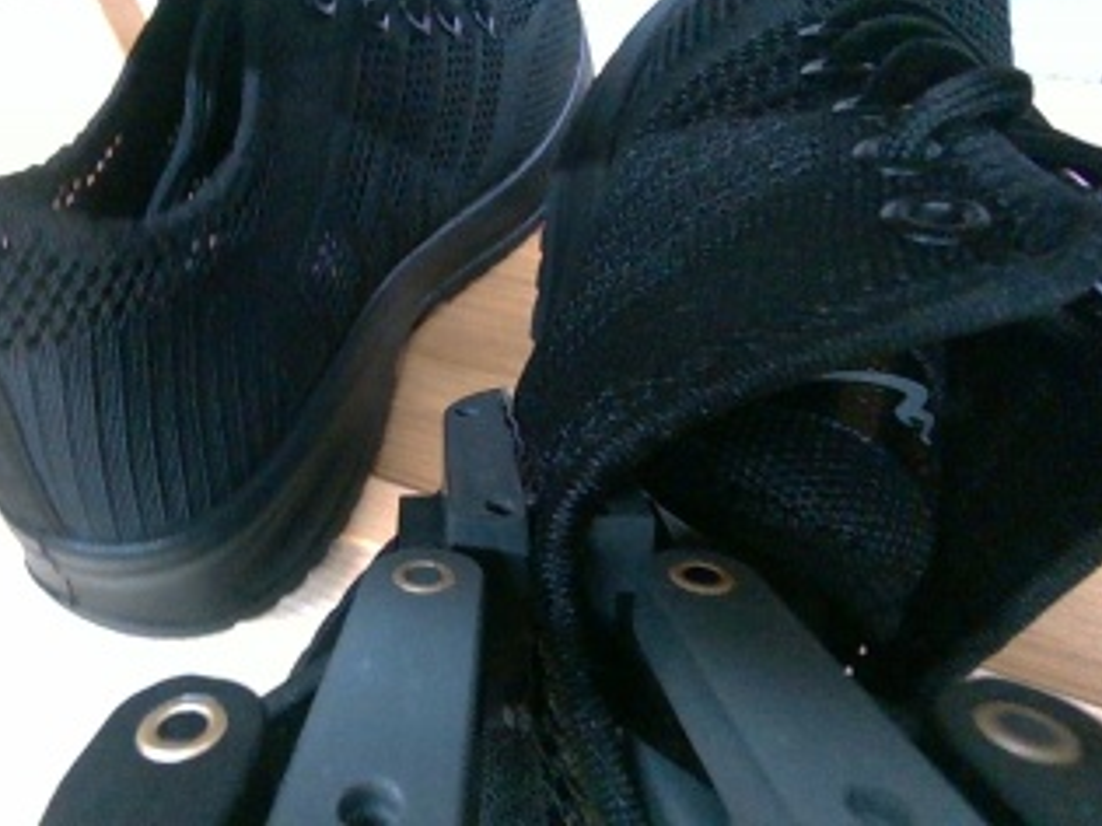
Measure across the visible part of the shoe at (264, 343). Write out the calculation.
True size: about 12.4 cm
Endpoints: (139, 47), (340, 524)
Size in the image = sqrt((340 - 139)^2 + (524 - 47)^2) = 518 px
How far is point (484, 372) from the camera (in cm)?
24.0
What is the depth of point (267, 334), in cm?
17.1
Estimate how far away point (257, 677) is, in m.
0.196
